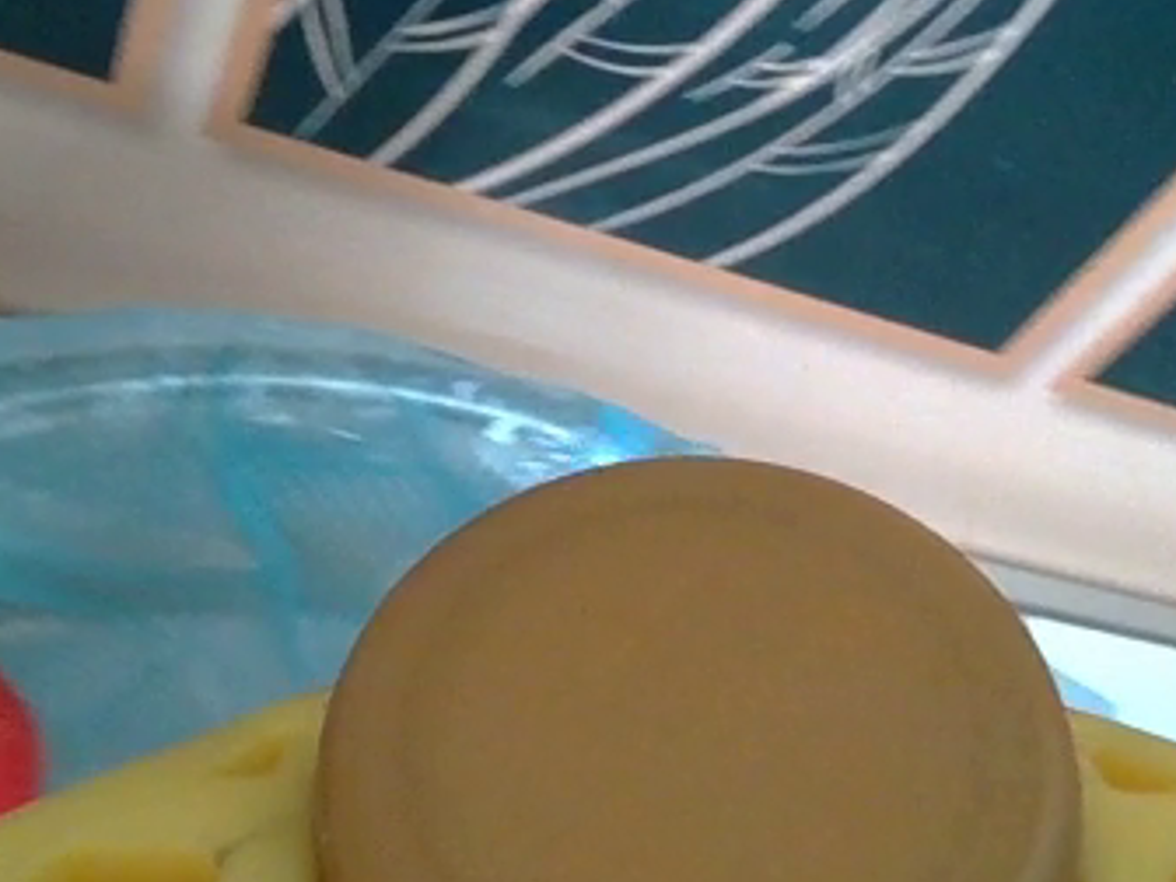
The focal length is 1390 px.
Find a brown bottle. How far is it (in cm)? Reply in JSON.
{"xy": [698, 806], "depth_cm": 6.9}
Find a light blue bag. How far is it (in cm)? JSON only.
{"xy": [152, 512], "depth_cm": 20.0}
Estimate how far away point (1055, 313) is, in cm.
54.4
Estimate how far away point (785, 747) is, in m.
0.07
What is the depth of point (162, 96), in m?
0.46
